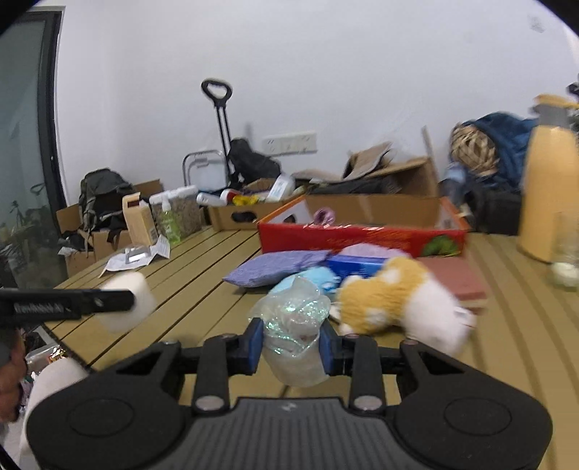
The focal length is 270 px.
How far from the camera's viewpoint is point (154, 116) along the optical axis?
1.286 m

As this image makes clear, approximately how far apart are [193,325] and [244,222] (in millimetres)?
386

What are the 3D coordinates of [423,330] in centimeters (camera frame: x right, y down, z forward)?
(11.6, 6.1, 21.1)

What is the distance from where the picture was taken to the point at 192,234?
71.2 cm

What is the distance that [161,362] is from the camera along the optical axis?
7.4 centimetres

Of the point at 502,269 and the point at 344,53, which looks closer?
the point at 502,269

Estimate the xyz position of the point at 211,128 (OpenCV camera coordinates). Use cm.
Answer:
(-40.7, -68.5, 121.8)

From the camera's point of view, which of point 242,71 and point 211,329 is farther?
point 242,71

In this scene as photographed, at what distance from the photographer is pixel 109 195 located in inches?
51.64

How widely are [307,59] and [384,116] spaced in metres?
0.424

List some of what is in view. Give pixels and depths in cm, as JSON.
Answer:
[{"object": "red box", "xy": [362, 239], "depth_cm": 37.6}]

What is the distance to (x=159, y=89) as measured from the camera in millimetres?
1203

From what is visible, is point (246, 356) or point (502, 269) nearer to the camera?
point (246, 356)

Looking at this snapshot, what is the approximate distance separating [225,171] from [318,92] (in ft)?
1.940

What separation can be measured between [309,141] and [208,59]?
73.0 cm

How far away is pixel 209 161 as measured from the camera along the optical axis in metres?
1.301

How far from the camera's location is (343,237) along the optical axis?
15.25 inches

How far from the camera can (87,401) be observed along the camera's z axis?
1.77 inches
